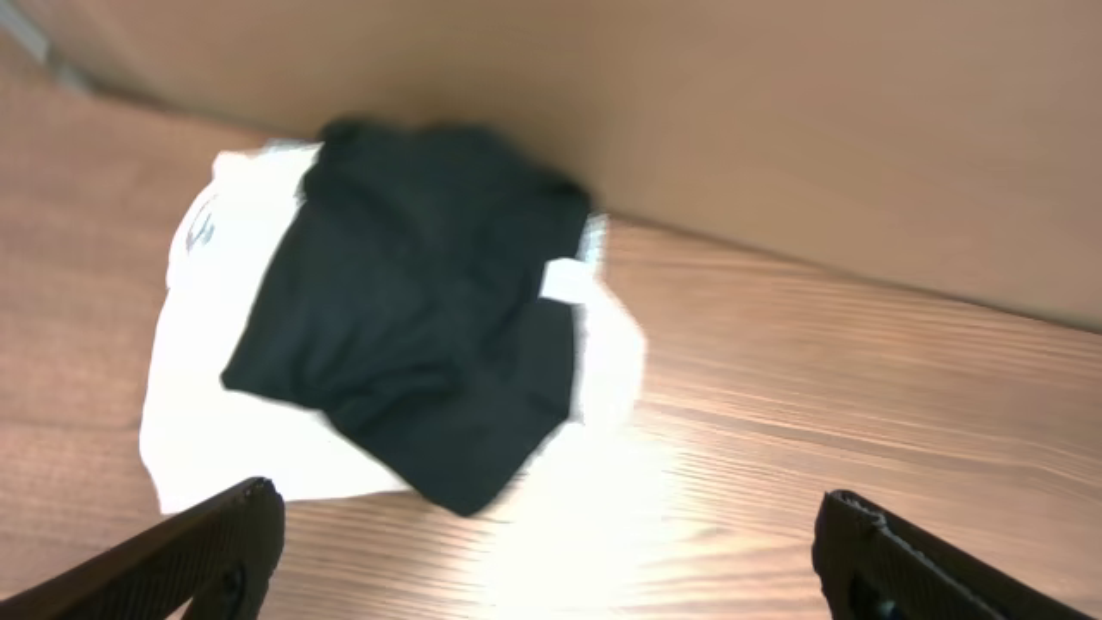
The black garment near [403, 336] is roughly 19.9cm across.
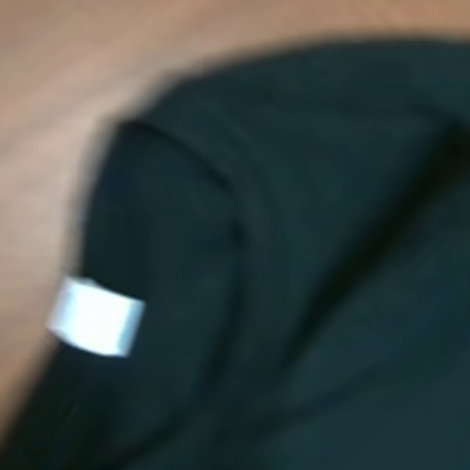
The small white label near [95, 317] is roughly 3.7cm across.
